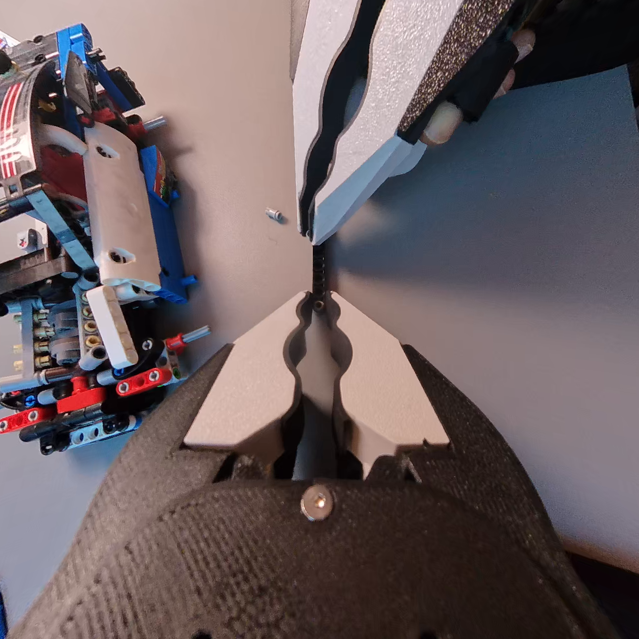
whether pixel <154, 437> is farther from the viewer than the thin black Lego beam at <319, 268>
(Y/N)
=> N
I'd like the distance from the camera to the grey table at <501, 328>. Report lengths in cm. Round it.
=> 14
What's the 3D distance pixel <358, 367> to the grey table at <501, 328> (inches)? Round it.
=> 4
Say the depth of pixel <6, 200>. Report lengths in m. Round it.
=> 0.11
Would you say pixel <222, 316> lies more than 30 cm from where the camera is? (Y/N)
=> N
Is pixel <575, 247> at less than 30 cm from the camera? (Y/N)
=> Y
